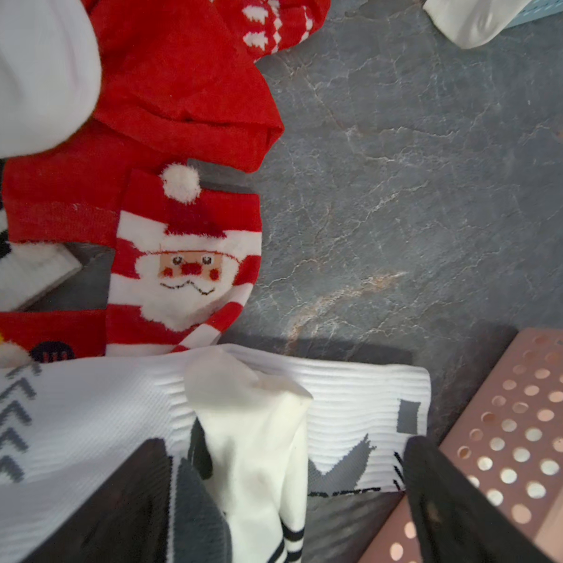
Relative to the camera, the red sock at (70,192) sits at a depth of 0.151m.
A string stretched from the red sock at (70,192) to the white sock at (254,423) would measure 0.134m.
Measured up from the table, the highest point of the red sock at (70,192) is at 0.021m.
